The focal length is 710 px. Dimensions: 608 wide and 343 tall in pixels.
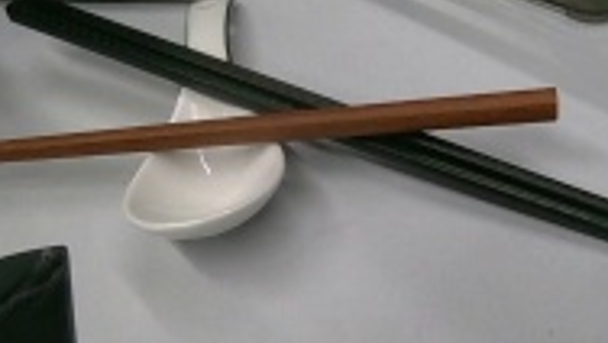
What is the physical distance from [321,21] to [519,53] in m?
0.071

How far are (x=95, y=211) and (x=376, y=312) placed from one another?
9.2 centimetres

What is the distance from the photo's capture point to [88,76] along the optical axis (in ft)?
0.849

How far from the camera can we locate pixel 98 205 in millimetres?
209

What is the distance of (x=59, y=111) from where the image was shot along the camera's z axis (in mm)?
247

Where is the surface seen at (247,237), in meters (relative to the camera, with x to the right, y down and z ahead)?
(-0.015, 0.018, 0.187)

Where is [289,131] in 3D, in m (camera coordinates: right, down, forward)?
(-0.004, -0.010, 0.186)

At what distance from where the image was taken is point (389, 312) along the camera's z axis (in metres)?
0.161

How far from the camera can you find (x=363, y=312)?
16.3 cm

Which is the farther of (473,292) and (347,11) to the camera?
(347,11)

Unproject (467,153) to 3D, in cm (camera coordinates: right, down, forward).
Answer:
(4.2, -0.4, 18.0)

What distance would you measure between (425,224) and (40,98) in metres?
0.152

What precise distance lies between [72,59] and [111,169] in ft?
0.226

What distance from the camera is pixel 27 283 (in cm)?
7.6

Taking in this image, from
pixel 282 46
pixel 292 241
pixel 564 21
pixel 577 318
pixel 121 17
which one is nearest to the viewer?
pixel 577 318

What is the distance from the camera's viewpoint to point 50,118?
24.6 cm

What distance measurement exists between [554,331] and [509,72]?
0.090 m

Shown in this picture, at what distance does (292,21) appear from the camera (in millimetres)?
256

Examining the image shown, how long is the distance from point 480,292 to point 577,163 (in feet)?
0.157

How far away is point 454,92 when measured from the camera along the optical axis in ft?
0.691

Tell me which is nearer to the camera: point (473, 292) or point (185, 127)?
point (473, 292)

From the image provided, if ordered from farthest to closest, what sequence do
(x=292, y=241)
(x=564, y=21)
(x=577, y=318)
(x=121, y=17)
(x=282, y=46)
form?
1. (x=121, y=17)
2. (x=282, y=46)
3. (x=564, y=21)
4. (x=292, y=241)
5. (x=577, y=318)

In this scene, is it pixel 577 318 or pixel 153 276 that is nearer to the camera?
pixel 577 318
